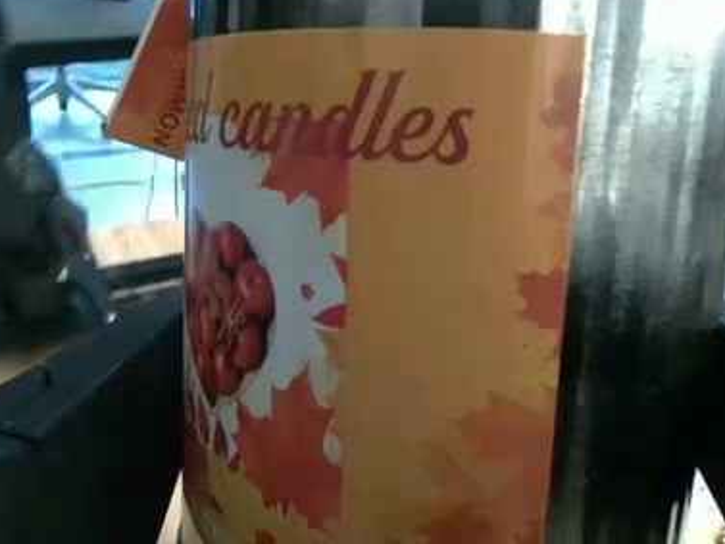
In a straight line, how far is the orange label at <389, 295> from the fingertips in mm?
About 53 mm
